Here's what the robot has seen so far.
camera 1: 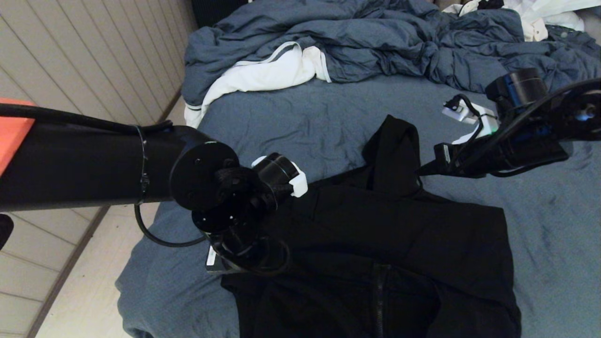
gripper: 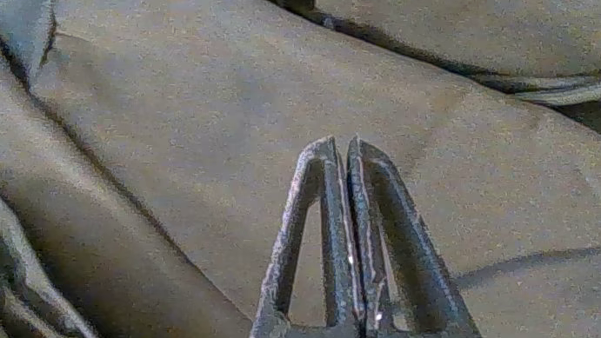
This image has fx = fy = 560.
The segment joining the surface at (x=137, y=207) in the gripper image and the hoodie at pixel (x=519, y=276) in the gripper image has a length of 7.6in.
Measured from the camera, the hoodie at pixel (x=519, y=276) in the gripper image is 9.4in away.
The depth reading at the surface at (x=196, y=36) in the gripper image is 10.1in.
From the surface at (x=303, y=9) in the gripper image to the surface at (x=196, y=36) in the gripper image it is 2.1in.
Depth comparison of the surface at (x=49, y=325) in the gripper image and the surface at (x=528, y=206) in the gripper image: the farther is the surface at (x=49, y=325) in the gripper image.
